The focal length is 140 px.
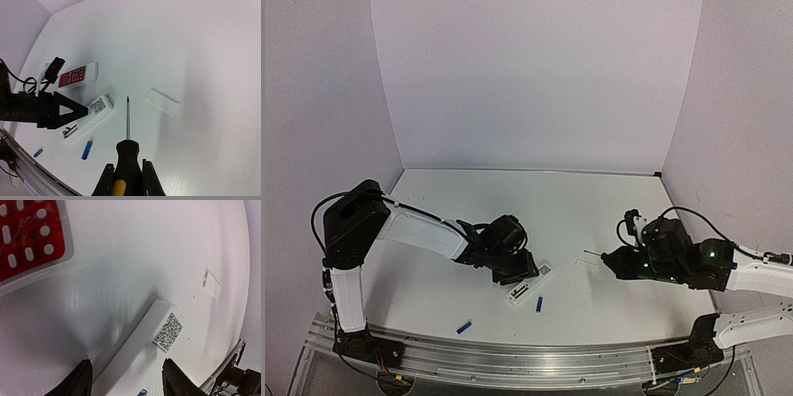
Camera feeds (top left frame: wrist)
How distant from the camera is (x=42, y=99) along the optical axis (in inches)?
8.32

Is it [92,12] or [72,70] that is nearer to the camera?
[72,70]

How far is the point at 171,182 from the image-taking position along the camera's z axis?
0.668 ft

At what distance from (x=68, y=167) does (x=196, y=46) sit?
0.402m

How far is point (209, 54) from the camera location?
9.71 inches

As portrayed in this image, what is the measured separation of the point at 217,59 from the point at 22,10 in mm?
915

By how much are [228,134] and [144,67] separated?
213 mm

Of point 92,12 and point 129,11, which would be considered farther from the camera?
point 92,12

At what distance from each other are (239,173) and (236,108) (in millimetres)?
116

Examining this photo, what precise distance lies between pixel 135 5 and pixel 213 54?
11.59 inches

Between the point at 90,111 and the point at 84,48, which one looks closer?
the point at 90,111

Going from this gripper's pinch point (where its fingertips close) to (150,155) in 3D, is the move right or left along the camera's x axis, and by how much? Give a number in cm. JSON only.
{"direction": "right", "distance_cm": 4.2}

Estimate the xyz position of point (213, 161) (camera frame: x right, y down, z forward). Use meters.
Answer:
(0.143, 0.106, 0.188)

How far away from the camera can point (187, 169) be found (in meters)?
0.201

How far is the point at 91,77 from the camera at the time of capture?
1.070 feet

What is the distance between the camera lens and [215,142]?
197 millimetres

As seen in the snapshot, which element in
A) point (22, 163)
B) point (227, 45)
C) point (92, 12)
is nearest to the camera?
point (227, 45)

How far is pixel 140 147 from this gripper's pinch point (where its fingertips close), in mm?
159

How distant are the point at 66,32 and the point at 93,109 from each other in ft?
1.311

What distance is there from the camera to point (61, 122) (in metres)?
0.239

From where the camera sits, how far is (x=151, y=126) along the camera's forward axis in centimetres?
25.1

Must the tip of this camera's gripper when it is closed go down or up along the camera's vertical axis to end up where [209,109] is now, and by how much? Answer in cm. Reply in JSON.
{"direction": "up", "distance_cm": 3.3}

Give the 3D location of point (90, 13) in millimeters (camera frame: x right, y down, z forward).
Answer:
(-146, -336, 473)

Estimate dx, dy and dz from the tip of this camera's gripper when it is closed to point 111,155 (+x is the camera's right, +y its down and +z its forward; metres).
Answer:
(-0.031, 0.061, 0.169)

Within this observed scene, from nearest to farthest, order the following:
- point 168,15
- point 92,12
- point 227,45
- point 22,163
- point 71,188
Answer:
point 227,45, point 71,188, point 168,15, point 22,163, point 92,12

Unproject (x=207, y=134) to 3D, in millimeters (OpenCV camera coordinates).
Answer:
(136, 62, 207)

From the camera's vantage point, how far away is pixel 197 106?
0.229m
